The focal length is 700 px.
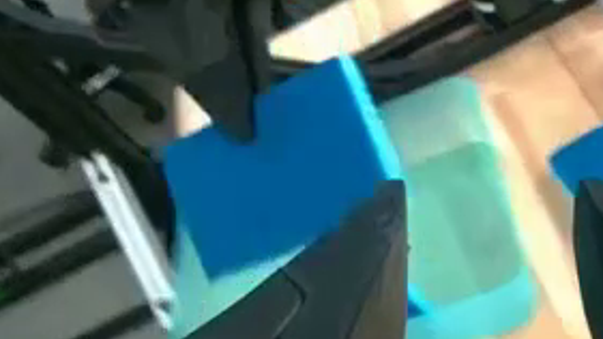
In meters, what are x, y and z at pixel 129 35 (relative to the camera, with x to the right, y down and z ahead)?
(-0.064, -0.052, 0.280)

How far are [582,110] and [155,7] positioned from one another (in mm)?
374

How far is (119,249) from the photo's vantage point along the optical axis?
703 millimetres

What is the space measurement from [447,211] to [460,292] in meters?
0.071

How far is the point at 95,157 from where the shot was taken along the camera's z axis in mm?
621

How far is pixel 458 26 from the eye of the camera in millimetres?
640

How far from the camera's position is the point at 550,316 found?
448 mm

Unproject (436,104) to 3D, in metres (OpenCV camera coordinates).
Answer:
(0.109, -0.053, 0.554)

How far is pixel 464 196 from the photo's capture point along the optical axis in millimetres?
535

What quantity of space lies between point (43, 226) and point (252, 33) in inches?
21.21

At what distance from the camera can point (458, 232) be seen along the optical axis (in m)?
0.520

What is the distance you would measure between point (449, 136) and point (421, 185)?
0.154ft

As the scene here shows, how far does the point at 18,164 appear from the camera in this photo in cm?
263.0

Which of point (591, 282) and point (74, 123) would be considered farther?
point (74, 123)

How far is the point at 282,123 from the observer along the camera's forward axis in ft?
0.901

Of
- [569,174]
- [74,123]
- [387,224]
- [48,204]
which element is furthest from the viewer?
[48,204]

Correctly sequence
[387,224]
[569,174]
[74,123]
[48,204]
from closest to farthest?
[387,224]
[569,174]
[74,123]
[48,204]

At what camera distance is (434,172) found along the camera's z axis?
564 millimetres

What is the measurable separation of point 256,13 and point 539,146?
0.317 m

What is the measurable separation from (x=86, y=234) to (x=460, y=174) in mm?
376

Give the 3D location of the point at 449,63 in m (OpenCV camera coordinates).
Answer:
(0.132, -0.095, 0.609)

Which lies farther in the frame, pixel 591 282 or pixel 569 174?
pixel 569 174
